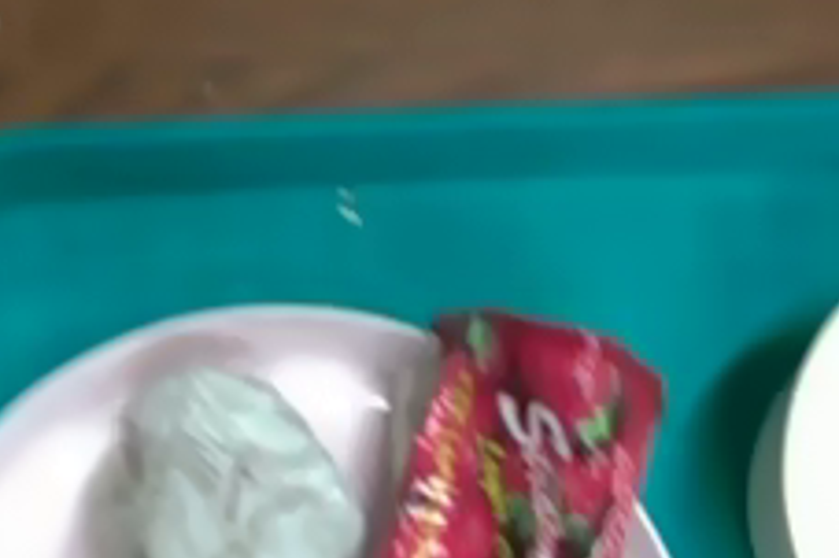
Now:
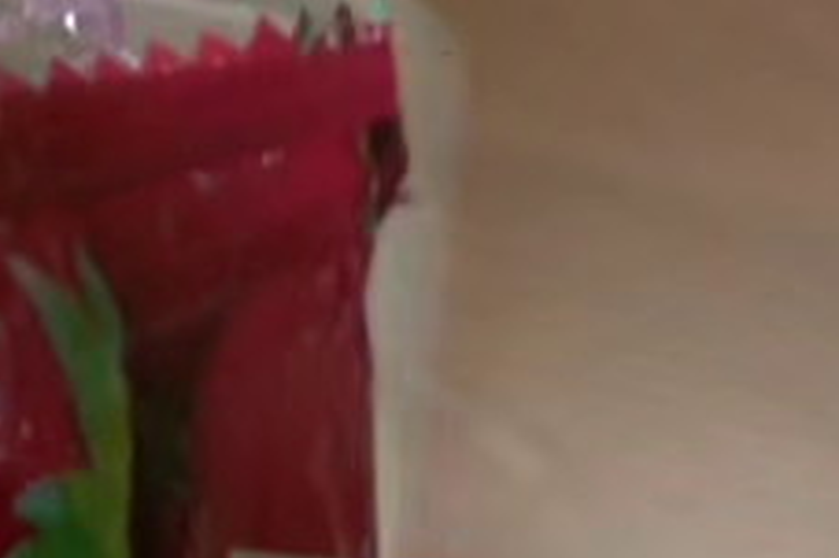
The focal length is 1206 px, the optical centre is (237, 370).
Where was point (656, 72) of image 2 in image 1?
out of view
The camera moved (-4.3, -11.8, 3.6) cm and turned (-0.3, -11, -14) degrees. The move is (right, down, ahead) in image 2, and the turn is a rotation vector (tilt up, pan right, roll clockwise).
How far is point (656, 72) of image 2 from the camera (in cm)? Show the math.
Match in image 1: out of view, so can't triangulate
Depth by eye ≈ 30.6 cm
